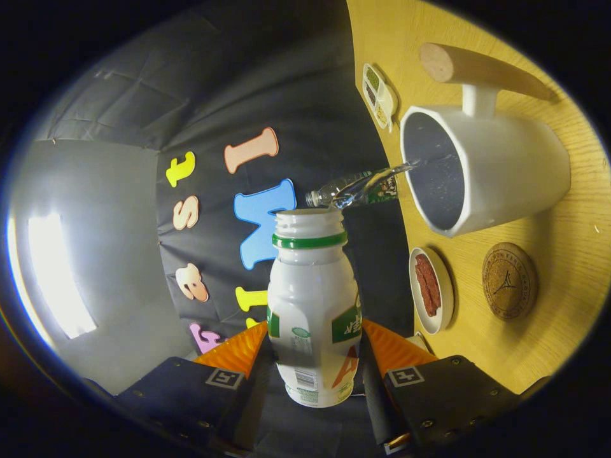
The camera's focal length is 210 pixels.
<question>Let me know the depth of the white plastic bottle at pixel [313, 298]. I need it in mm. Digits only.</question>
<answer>91</answer>
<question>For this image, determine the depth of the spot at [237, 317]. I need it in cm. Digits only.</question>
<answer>82.9</answer>
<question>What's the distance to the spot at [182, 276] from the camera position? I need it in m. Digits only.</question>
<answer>0.918</answer>
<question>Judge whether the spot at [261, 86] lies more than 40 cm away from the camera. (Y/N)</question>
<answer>Y</answer>
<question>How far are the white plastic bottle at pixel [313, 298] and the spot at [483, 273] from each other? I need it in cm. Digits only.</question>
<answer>23.2</answer>
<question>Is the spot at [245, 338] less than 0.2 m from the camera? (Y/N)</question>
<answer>Y</answer>
